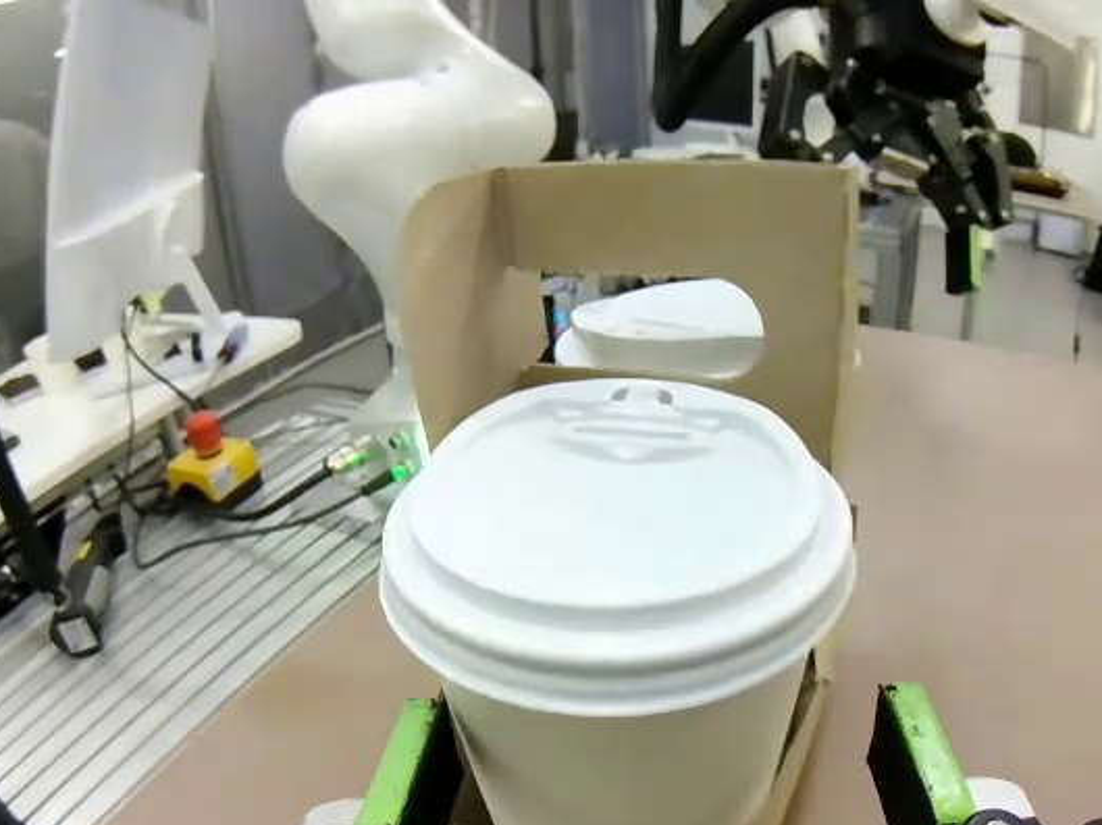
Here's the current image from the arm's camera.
Prompt: From the camera's own point of view, is the brown cardboard carrier toward its left or right?
Response: Right.

Prompt: Suppose you tipped the photo onto its side so its top edge faced right. Which of the lid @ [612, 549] or the brown cardboard carrier would sit nearer the right edge?
Response: The brown cardboard carrier.

Prompt: Was the camera aimed too far right to have the brown cardboard carrier centred?
Response: No.

